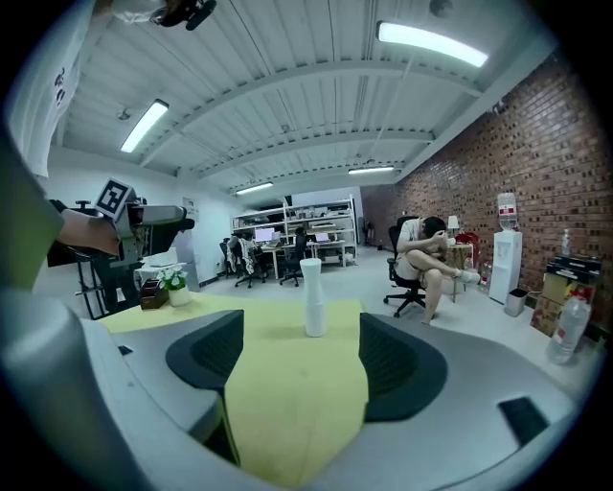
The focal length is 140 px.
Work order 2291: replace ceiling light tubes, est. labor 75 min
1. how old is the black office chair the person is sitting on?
Can't tell the chair's age from a photo.
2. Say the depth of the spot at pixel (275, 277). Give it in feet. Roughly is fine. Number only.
11
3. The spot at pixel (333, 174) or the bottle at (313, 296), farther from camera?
spot at pixel (333, 174)
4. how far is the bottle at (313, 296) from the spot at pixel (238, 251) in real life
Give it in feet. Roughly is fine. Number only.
9
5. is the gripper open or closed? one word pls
Open
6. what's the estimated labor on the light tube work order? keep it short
75 min
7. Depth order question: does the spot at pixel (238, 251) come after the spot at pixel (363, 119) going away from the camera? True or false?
true
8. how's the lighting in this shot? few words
Bright, from overhead ceiling lights
